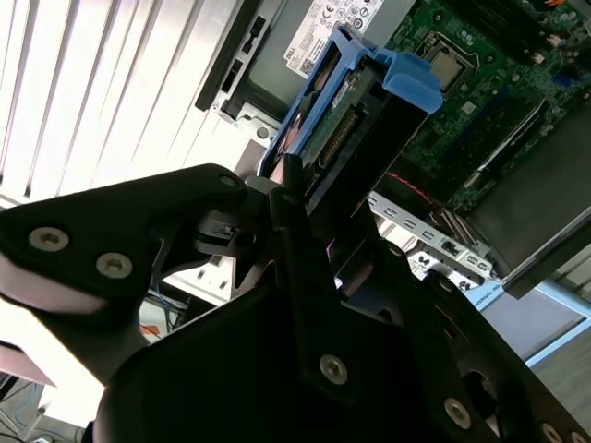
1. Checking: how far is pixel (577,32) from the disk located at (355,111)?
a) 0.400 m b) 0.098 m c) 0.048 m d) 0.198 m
a
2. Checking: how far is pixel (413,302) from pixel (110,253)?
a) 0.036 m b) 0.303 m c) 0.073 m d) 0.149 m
c
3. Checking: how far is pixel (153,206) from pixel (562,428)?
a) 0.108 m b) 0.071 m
a
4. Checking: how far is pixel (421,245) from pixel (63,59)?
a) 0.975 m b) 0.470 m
b
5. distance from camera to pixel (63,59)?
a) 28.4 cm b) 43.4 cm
b
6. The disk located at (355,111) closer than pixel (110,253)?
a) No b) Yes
a
